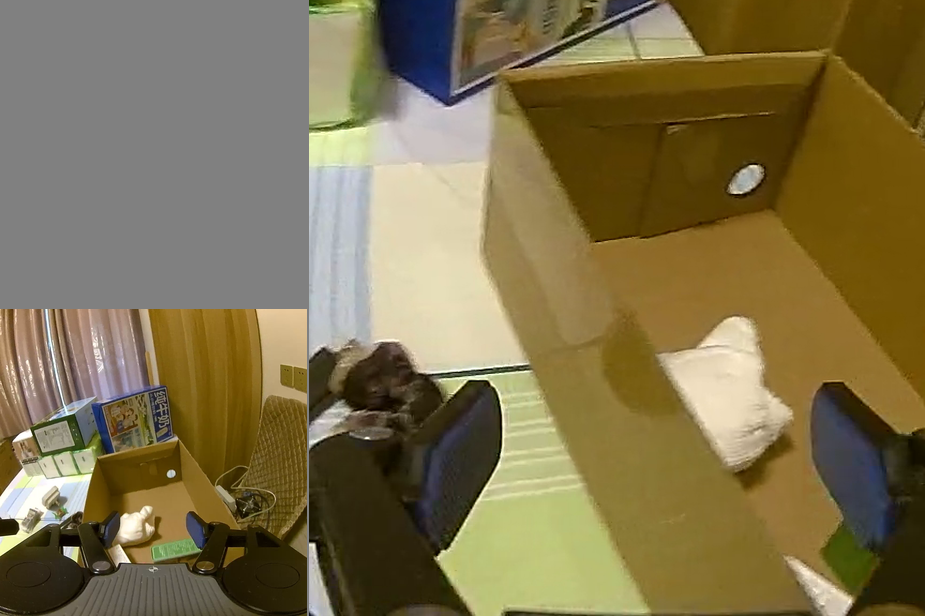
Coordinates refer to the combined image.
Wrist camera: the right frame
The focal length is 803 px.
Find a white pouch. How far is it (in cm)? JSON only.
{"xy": [729, 391], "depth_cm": 36.7}
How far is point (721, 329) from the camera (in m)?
0.404
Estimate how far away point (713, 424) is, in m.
0.359
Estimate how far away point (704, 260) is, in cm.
50.8
